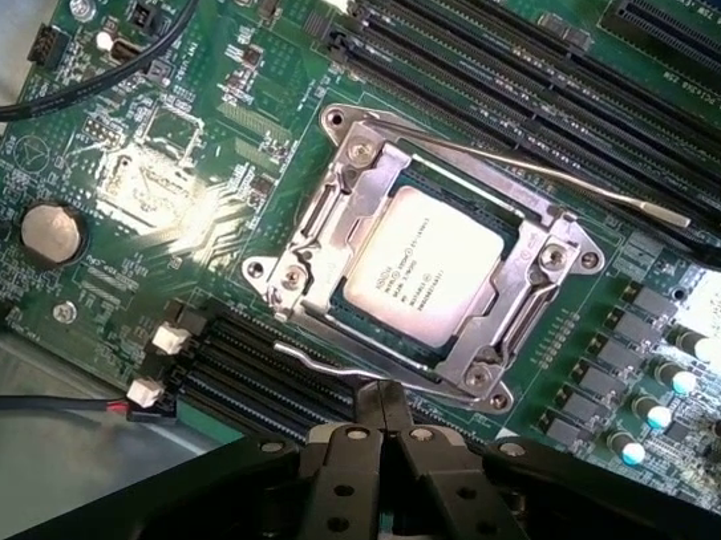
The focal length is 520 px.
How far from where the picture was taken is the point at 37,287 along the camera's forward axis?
0.580ft

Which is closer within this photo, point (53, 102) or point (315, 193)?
point (53, 102)

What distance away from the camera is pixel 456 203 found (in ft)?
0.545

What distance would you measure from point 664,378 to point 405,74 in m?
0.130

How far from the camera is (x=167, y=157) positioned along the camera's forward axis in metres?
0.168

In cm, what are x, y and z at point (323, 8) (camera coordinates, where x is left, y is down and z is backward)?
(1.1, -8.1, -15.8)

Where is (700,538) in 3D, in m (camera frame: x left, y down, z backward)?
(-0.048, 0.038, -0.077)

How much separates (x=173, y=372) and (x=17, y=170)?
0.285 feet

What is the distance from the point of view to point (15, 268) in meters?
0.175

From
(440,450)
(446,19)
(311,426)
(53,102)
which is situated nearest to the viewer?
(440,450)

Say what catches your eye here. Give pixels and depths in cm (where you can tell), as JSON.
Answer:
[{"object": "motherboard", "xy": [177, 187], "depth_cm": 17.0}, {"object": "thin wire lever", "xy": [555, 173]}, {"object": "cpu", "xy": [425, 267], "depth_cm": 16.6}]

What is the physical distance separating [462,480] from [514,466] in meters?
0.016

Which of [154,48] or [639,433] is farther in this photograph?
[639,433]

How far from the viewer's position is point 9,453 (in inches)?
6.84

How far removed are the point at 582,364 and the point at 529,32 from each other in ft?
0.351

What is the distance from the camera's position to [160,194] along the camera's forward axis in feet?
0.559

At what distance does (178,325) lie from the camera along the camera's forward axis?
160 millimetres

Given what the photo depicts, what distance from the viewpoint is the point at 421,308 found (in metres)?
0.168
